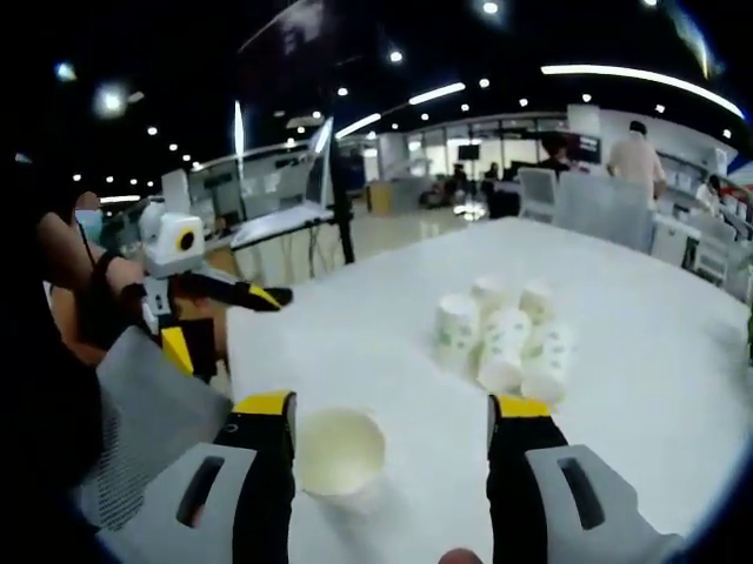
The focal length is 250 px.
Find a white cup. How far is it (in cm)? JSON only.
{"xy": [459, 316], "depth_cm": 27.2}
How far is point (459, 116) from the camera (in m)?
4.697
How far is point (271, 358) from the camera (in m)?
0.351
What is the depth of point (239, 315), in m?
0.483
